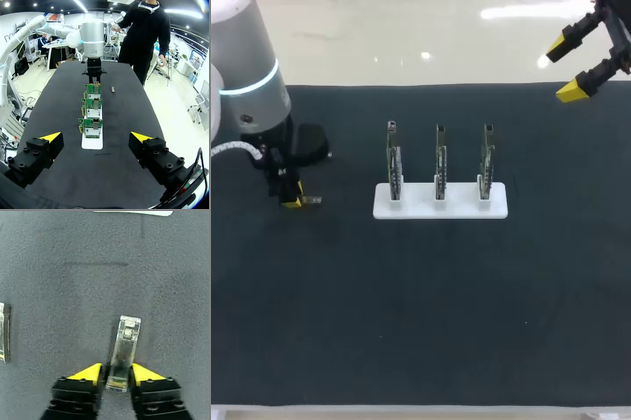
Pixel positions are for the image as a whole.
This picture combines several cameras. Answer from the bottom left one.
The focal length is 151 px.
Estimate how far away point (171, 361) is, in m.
0.106
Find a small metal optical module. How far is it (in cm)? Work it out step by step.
Location: (122, 349)
Opposite edges: (113, 351), (134, 355)
Size in the image = sqrt((134 - 113)**2 + (355 - 351)**2) = 21 px
True size ~ 1.5 cm
Distance = focal length * true size / size in the image = 151 * 1.5 / 21 = 10.8 cm
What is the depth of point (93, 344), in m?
0.109
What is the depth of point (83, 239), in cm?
11.4
